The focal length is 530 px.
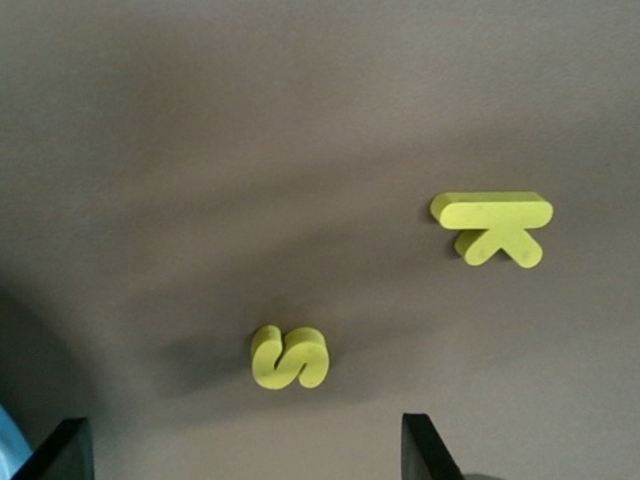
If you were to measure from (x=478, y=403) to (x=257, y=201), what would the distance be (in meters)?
0.114

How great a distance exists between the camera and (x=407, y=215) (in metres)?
0.156

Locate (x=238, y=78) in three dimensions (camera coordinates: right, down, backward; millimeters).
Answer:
(-21, -41, -130)

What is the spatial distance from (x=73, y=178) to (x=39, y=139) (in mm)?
13

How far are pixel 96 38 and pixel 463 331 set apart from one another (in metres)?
0.141

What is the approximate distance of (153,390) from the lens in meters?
0.171

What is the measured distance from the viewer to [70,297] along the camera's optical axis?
0.495 ft

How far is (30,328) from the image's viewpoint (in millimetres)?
153

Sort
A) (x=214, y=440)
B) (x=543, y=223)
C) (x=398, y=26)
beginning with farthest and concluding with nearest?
(x=214, y=440) → (x=543, y=223) → (x=398, y=26)

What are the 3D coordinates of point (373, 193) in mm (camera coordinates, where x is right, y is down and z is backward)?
(15, -13, -151)

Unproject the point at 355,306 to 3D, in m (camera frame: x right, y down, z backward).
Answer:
(0.011, 0.021, -0.167)

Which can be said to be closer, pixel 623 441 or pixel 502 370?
pixel 502 370

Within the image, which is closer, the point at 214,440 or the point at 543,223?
the point at 543,223

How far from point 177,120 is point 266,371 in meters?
0.082

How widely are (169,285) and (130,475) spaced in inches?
3.27

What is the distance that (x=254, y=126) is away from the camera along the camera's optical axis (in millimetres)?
136

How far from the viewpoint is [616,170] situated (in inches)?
6.26

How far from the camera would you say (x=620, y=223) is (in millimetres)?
168

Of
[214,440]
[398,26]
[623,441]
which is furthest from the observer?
[623,441]

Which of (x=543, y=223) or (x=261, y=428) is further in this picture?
(x=261, y=428)

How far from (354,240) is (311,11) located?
0.065 meters

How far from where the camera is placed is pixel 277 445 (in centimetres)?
19.1

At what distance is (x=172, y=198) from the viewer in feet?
0.466
